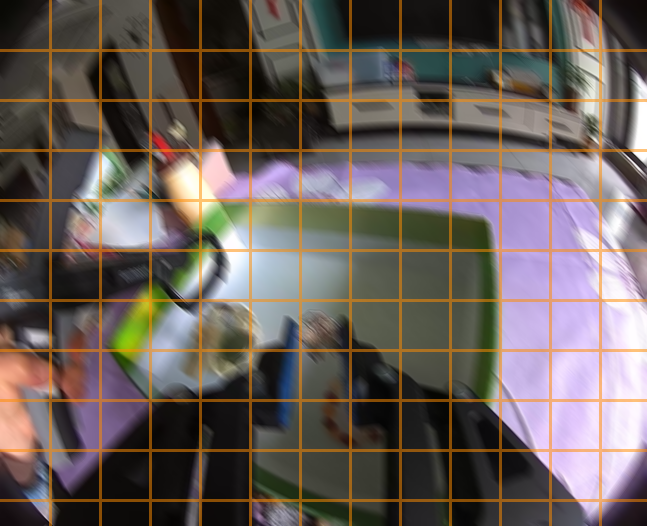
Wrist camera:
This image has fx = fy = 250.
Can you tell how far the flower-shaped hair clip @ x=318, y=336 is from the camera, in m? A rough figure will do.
0.12
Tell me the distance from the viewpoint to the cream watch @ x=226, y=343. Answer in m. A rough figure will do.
0.20
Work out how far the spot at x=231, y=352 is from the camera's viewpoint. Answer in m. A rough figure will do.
0.20
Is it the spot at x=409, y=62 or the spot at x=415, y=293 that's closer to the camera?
spot at x=415, y=293
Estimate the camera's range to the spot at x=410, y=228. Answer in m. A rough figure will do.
0.19
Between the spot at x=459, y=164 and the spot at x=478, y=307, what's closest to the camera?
spot at x=478, y=307
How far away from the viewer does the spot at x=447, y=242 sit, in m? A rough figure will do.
0.19
